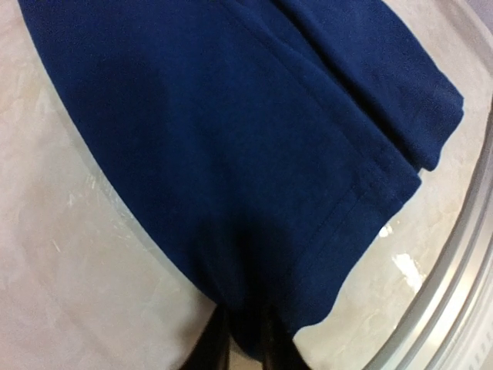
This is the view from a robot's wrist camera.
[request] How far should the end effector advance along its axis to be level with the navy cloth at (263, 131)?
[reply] 2 in.
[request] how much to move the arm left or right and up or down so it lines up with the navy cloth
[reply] Right 0 in; up 2 in.
